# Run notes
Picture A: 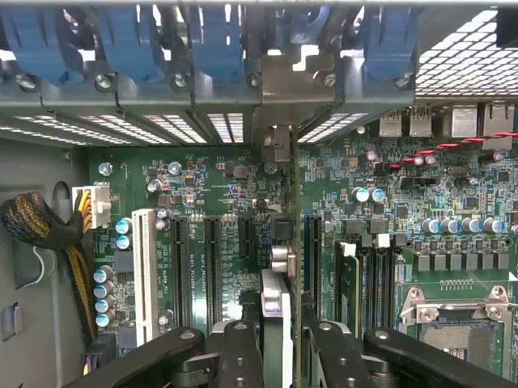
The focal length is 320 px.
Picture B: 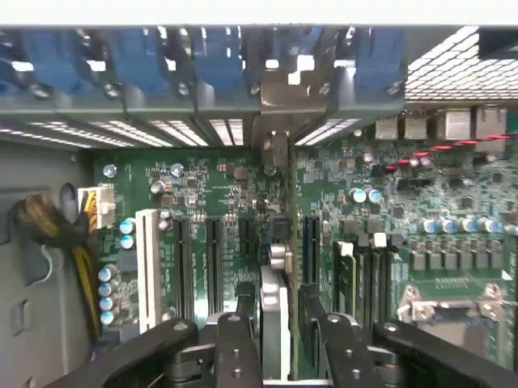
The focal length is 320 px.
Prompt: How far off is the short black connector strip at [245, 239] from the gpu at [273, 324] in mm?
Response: 85mm

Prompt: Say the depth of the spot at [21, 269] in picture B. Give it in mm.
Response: 144mm

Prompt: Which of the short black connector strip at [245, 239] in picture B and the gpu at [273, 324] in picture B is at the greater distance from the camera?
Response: the short black connector strip

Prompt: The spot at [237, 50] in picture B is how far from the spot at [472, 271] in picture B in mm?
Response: 216mm

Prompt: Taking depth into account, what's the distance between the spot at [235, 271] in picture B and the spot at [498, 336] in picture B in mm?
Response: 182mm

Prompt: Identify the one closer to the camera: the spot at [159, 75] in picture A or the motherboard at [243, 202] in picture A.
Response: the spot at [159, 75] in picture A

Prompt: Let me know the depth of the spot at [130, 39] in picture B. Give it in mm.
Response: 75mm

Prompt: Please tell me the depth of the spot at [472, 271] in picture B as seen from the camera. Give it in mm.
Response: 210mm

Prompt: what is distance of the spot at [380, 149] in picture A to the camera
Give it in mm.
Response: 198mm

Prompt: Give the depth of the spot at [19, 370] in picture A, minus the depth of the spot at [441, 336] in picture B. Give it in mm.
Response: -67mm

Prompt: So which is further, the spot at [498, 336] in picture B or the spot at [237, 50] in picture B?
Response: the spot at [498, 336] in picture B

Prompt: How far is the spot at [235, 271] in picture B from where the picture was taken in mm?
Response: 204mm

